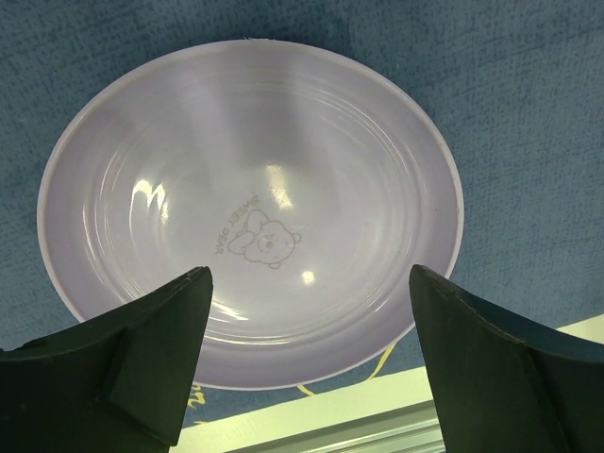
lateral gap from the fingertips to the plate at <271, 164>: 1.9 centimetres to the left
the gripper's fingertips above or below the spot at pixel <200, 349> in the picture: above
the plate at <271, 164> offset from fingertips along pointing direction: 5.6 centimetres
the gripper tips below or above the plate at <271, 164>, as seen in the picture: below
